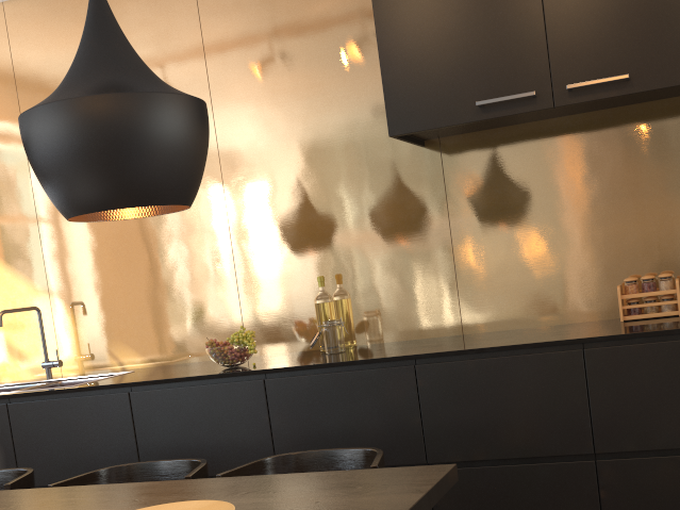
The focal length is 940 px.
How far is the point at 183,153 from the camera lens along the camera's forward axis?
208 centimetres

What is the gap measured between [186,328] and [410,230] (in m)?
1.24

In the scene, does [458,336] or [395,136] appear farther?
[458,336]

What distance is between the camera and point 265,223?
448cm

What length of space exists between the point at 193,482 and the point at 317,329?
178 cm

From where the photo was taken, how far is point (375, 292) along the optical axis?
430cm

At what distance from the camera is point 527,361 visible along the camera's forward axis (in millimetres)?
3352

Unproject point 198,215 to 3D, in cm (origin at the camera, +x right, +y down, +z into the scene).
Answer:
(-68, -18, 461)

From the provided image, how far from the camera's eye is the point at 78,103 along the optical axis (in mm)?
1988

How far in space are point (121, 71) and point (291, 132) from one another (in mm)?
2349

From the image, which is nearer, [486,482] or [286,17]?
[486,482]

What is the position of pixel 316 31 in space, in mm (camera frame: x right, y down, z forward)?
(-101, -996, 4367)

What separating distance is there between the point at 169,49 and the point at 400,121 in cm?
145

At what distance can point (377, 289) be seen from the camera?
429 centimetres

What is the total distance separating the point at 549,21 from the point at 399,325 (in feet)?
4.81

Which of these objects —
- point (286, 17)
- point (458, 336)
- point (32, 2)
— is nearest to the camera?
point (458, 336)

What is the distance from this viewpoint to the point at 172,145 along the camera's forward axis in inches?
81.0

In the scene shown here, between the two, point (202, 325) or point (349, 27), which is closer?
point (349, 27)

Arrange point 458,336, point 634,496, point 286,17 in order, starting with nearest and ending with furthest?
point 634,496 < point 458,336 < point 286,17

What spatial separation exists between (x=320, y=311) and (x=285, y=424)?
2.24 ft

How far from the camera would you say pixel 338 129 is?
4343mm

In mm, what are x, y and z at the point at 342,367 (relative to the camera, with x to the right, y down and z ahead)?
(8, 437, 3632)

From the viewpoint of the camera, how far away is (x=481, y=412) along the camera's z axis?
3416 mm
